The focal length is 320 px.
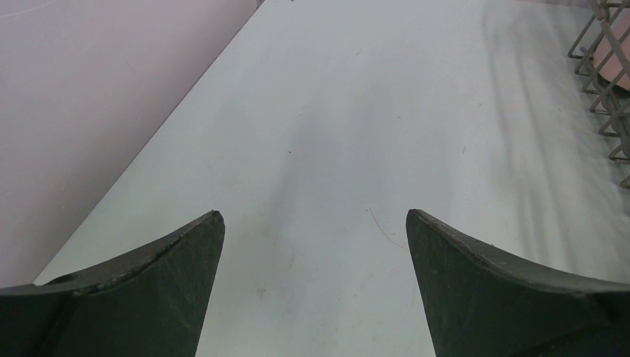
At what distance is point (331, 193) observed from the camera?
27.6 centimetres

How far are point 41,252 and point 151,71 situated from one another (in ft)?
0.685

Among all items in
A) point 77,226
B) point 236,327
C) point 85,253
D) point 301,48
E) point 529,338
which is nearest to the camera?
point 529,338

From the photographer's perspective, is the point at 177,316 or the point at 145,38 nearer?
the point at 177,316

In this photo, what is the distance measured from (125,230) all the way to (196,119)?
0.131 m

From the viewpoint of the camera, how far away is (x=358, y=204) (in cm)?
26.9

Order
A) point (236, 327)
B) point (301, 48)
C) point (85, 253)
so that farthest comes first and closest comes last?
point (301, 48) > point (85, 253) > point (236, 327)

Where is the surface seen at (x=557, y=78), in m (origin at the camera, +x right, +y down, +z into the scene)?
(0.258, -0.108, 0.339)

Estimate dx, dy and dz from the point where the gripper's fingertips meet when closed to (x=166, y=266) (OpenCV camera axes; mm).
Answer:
(-42, 8, -56)

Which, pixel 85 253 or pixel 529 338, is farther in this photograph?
pixel 85 253

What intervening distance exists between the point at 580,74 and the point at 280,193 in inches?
13.43

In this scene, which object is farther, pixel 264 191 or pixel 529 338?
pixel 264 191

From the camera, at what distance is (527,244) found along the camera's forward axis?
0.240 m

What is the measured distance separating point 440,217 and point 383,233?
0.048 meters

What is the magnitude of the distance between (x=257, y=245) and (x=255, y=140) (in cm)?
10.9

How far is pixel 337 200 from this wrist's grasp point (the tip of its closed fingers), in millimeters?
124

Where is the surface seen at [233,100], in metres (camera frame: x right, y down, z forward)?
(-0.091, -0.086, 0.349)

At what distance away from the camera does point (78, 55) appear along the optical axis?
0.909ft

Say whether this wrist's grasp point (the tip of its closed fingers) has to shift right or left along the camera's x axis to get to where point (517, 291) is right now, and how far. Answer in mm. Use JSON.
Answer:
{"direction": "right", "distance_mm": 45}

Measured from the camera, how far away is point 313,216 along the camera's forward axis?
10.42 inches

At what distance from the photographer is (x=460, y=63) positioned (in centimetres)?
36.1

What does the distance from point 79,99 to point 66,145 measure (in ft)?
0.142

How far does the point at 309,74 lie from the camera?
0.367 metres

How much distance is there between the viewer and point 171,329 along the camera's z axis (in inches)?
3.82

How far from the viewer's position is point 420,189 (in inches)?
10.75

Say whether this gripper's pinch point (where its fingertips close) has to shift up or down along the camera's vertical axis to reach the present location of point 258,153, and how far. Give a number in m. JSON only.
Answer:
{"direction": "up", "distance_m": 0.042}

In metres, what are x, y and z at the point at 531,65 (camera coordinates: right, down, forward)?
(0.240, -0.128, 0.354)
